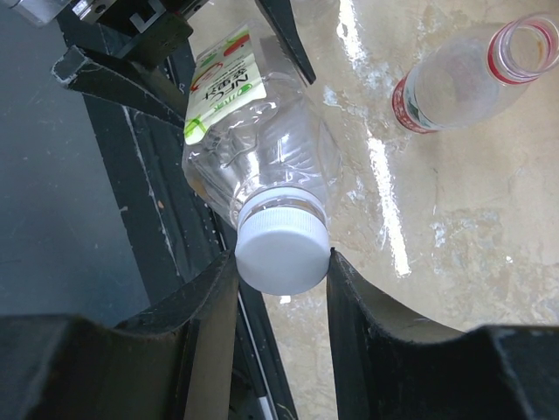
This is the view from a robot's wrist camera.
How far into the scene is the white cap, counting from the camera? Use a full sentence. It may not be in the frame, in which case answer 'None'.
The white cap lies at roughly 133mm from the camera.
Camera-to-spot at pixel [240, 244] range? Use a full sentence.
From the look of it, the spot at pixel [240, 244] is 134mm from the camera.
